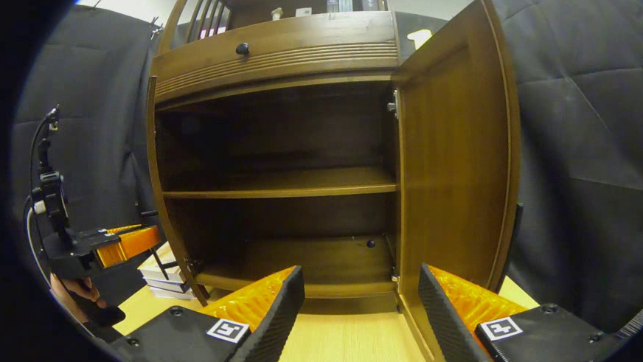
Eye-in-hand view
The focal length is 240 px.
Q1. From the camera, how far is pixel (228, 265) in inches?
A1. Relative to the camera, pixel (228, 265) sits at a depth of 26.8 in.

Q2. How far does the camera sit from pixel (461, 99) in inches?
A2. Looking through the camera, pixel (461, 99) is about 6.4 in away.

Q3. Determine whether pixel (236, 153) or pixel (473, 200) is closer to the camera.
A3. In the comparison between pixel (236, 153) and pixel (473, 200), the closer to the camera is pixel (473, 200).

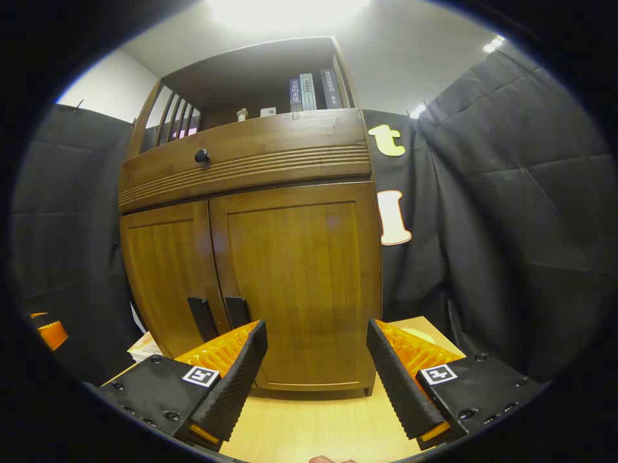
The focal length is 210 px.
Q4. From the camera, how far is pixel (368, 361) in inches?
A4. Relative to the camera, pixel (368, 361) sits at a depth of 13.1 in.

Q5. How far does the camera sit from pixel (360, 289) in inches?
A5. Looking through the camera, pixel (360, 289) is about 12.5 in away.

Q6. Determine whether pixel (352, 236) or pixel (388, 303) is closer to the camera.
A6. In the comparison between pixel (352, 236) and pixel (388, 303), the closer to the camera is pixel (352, 236).

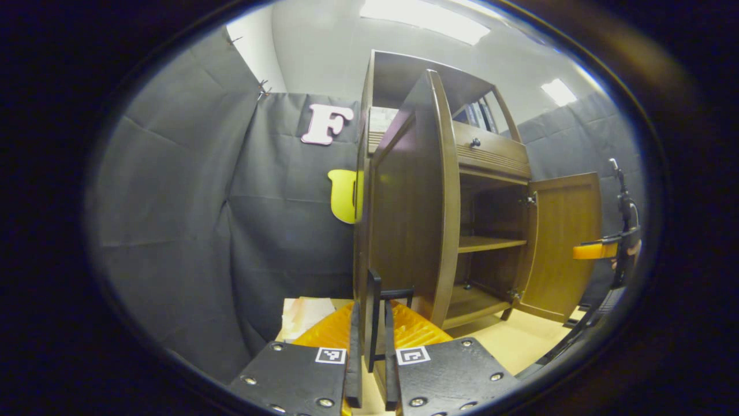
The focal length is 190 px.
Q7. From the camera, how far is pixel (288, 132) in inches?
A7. Relative to the camera, pixel (288, 132) sits at a depth of 18.8 in.

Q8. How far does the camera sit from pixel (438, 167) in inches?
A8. Looking through the camera, pixel (438, 167) is about 4.5 in away.

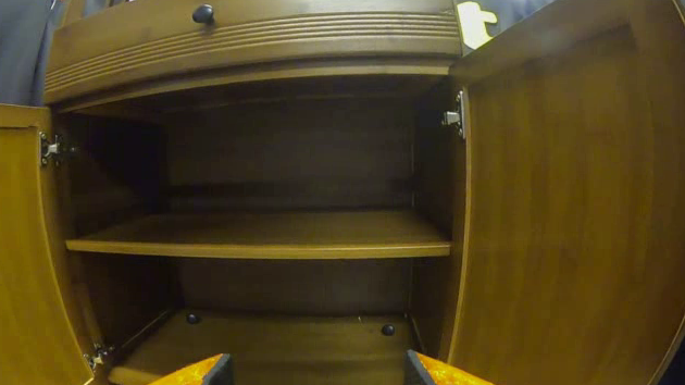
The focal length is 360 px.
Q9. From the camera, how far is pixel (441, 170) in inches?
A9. Relative to the camera, pixel (441, 170) sits at a depth of 18.6 in.

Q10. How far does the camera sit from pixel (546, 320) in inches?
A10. Looking through the camera, pixel (546, 320) is about 7.9 in away.

